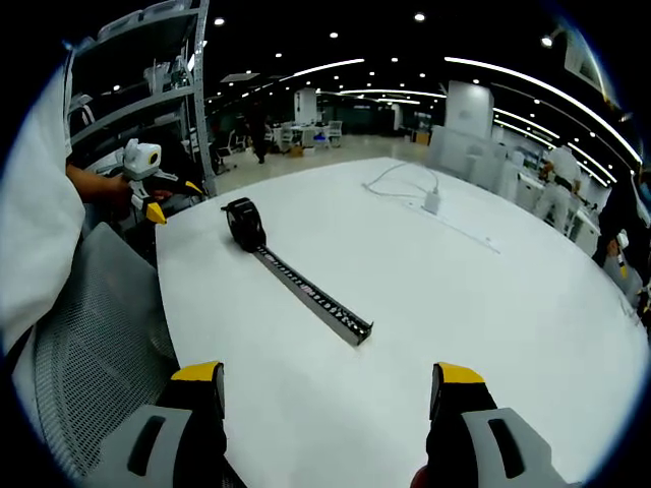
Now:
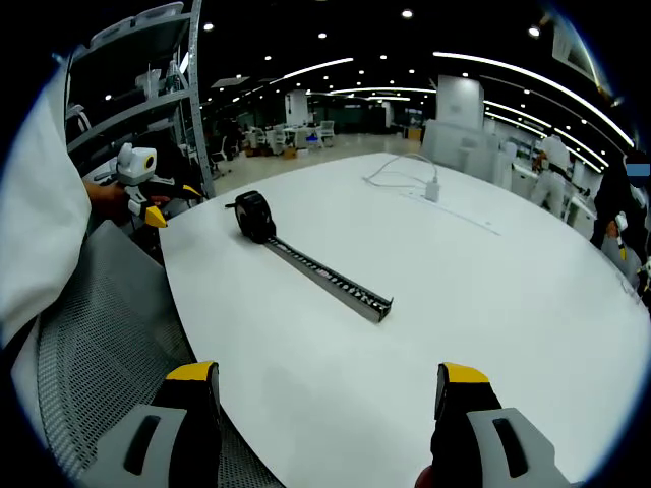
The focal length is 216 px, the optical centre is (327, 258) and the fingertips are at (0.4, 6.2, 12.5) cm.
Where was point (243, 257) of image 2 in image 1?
[233, 264]
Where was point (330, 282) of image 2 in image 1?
[312, 299]
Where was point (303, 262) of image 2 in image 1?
[289, 276]
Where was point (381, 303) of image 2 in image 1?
[361, 326]
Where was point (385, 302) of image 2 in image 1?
[365, 325]
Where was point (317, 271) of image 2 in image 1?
[302, 287]
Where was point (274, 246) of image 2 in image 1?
[262, 256]
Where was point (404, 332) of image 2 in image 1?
[386, 354]
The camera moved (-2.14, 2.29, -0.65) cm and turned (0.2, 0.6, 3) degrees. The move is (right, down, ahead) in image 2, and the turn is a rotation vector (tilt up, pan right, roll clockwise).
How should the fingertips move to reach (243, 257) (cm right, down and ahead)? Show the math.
Same point in image 1: (233, 264)
Lens distortion: too large to triangulate
Estimated depth ≈ 32.9 cm
Right of the camera ≈ -13.6 cm
Down from the camera ≈ -0.2 cm
Offset = (right, down, depth) − fingertips = (-13.6, -0.2, 32.9) − (0.4, 6.2, 12.5) = (-14.0, -6.4, 20.4) cm
Would the fingertips close on that exact spot? no
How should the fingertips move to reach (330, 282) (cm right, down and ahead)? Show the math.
Same point in image 1: (312, 299)
Lens distortion: small
Without the rotation = (312, 299) rotated by (-0.2, -0.6, -3) degrees = (312, 301)
Parallax in y = 301 − 282 = 19 px
Pixels from centre = 301 − 258 = 43 px
Depth = (focal length × move down − pixels from centre × move ahead) / parallax = (216 × 2.29 − 43 × (-0.65)) / 19 = (494.64 − (-27.95)) / 19 = 522.59 / 19 = 27.5 cm
Right of the camera = (x − centre x) × depth / focal length = (330 − 327) × 27.5 / 216 = 0.4 cm
Down from the camera = (y − centre y) × depth / focal length = (282 − 258) × 27.5 / 216 = 3.1 cm
Offset = (right, down, depth) − fingertips = (0.4, 3.1, 27.5) − (0.4, 6.2, 12.5) = (0.0, -3.1, 15.0) cm
Would the fingertips close on that exact spot? no
